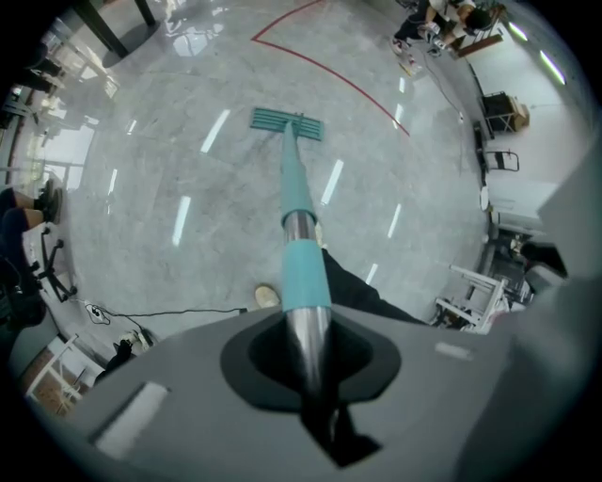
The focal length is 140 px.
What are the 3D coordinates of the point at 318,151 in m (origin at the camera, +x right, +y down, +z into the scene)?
(0.081, -0.407, 0.602)

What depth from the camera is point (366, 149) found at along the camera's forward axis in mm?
668

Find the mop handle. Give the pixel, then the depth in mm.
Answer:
(296,202), 111 mm

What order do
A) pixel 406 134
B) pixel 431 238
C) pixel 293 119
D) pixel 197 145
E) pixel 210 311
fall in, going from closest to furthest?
pixel 197 145, pixel 293 119, pixel 210 311, pixel 406 134, pixel 431 238

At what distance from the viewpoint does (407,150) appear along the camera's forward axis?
758 millimetres

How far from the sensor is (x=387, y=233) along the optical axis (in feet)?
2.694

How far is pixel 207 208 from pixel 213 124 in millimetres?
368

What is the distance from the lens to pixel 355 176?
0.680 metres

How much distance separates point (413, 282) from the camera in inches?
41.10

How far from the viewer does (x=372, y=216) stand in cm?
75.9

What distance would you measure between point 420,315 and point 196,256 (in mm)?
2228

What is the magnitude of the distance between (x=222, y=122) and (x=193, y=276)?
27.48 inches

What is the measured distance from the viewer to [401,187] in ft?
2.596

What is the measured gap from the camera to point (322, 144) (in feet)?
1.967

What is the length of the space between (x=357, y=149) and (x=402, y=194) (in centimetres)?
43.9

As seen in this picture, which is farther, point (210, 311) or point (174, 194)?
point (210, 311)

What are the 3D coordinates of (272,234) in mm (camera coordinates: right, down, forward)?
(-130, -12, 625)

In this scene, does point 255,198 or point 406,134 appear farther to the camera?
point 406,134
